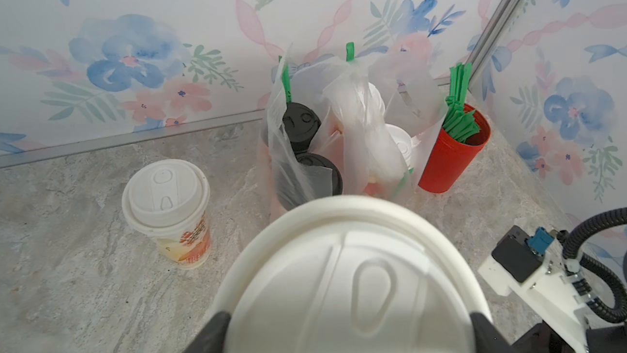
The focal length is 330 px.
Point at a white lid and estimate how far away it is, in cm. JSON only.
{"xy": [162, 191], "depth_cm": 36.9}
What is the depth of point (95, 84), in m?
0.523
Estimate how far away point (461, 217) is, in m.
0.660
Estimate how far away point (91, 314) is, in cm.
43.5
